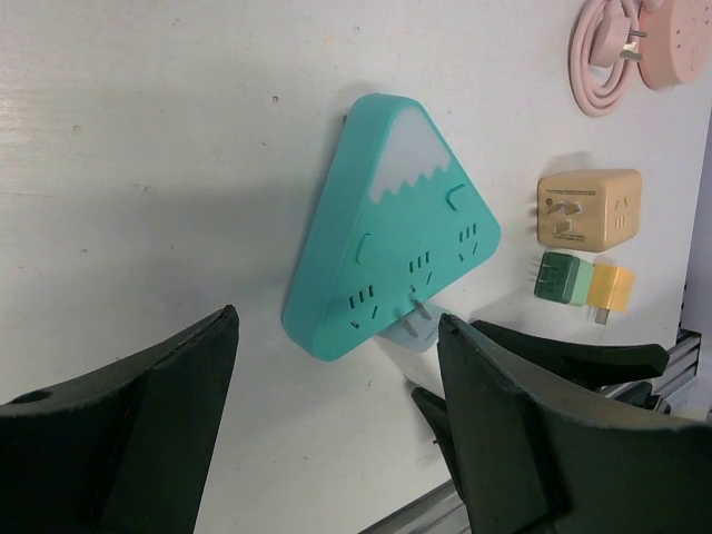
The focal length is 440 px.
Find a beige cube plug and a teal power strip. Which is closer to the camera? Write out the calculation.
Beige cube plug: at (590, 208), depth ≈ 32.1 cm
Teal power strip: at (404, 225), depth ≈ 22.4 cm
Compare the depths: 22.4 < 32.1
Closer to the camera: teal power strip
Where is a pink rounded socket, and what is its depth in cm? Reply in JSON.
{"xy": [675, 47], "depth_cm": 39.3}
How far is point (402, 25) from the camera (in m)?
0.249
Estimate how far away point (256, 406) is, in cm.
23.6
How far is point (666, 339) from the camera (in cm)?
59.1
